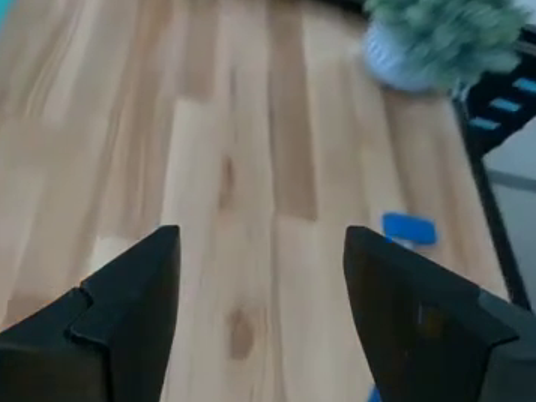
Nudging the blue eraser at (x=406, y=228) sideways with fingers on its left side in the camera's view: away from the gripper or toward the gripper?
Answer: away from the gripper
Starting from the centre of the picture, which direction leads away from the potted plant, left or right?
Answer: left
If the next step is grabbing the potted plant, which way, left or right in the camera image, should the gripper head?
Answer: right
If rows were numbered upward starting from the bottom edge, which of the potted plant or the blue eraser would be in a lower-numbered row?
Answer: the blue eraser
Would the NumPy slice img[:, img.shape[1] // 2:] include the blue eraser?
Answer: yes
